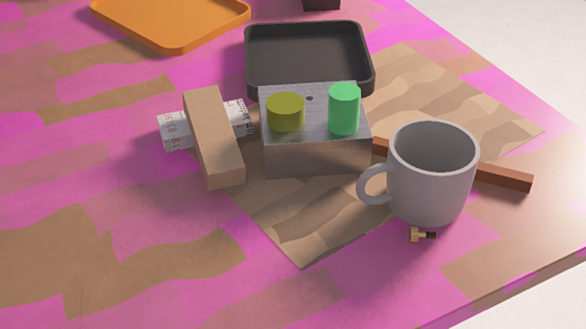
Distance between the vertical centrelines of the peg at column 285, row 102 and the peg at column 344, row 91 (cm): 7 centimeters
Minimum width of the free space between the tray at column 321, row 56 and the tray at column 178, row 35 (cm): 4 centimeters
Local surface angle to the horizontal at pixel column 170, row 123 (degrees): 0 degrees
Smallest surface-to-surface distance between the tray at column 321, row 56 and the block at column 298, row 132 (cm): 3 centimeters
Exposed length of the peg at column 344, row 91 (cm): 5 centimeters
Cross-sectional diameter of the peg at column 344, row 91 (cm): 4 centimeters
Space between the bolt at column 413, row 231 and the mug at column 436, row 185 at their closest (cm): 1 centimeter
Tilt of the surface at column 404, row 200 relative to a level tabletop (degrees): 86 degrees
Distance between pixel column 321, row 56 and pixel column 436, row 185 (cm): 37 centimeters
